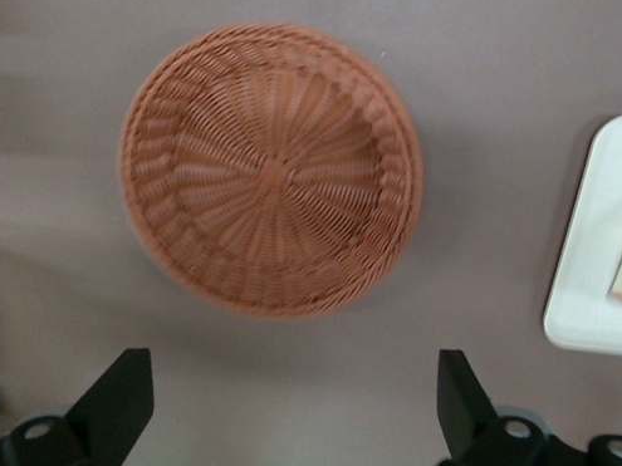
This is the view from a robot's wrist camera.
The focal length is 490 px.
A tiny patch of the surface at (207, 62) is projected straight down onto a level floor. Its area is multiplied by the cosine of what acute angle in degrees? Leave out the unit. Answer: 56
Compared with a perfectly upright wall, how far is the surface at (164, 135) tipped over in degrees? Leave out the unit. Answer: 36
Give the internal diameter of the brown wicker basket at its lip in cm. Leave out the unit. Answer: 27.5
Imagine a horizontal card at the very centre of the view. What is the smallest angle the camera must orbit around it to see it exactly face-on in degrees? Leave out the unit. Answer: 22
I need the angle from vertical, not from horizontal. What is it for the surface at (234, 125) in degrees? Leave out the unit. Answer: 90
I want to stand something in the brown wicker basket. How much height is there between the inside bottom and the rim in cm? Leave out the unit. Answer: 4.6
